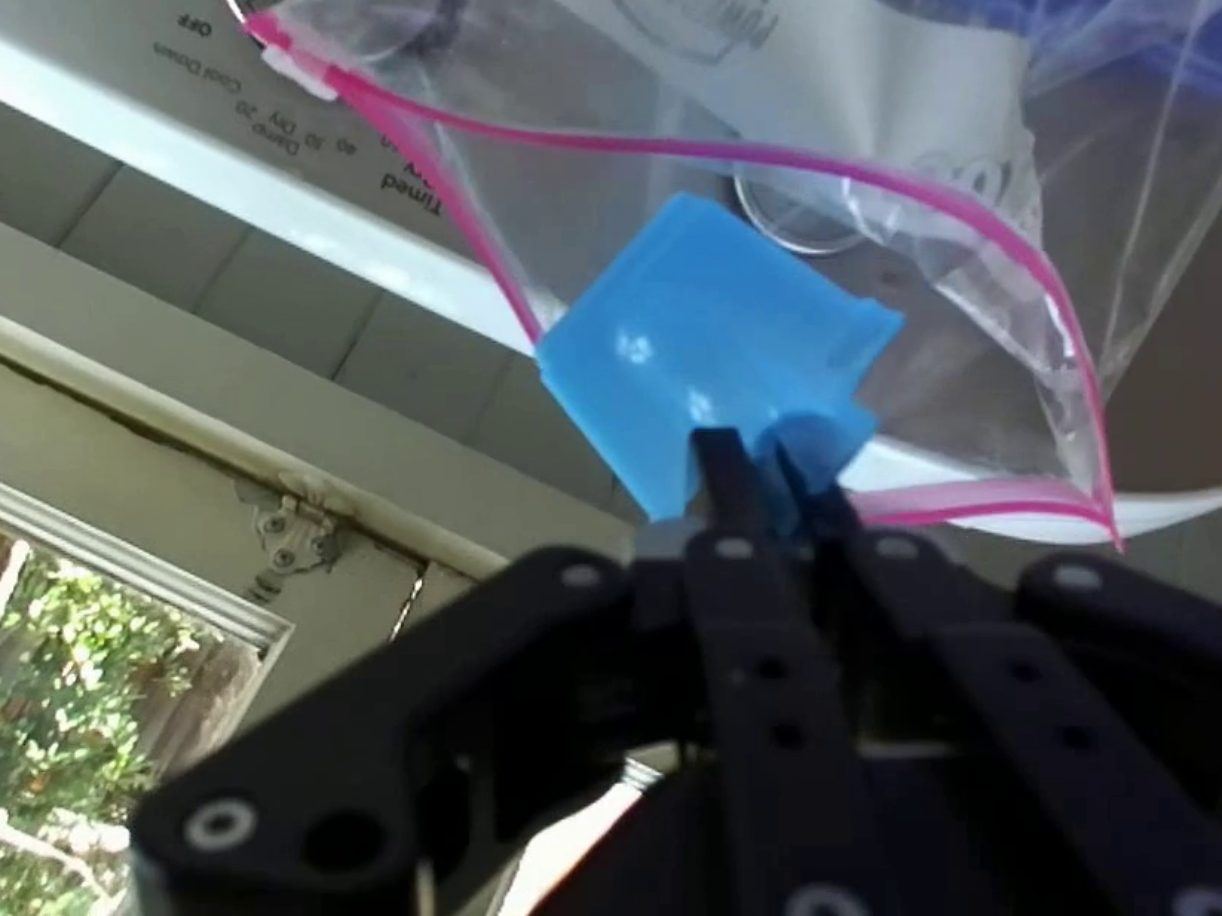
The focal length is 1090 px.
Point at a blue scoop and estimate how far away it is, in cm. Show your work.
Location: (697, 315)
Edges: (623, 482), (813, 270)
Span in the image = sqrt((813 - 623)^2 + (482 - 270)^2) = 285 px
Physical span ≈ 4.6 cm
Depth = focal length * physical span / span in the image = 1090 * 4.6 / 285 = 17.6 cm
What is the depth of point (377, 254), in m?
0.359
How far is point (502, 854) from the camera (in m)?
0.110
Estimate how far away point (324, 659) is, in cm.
53.0
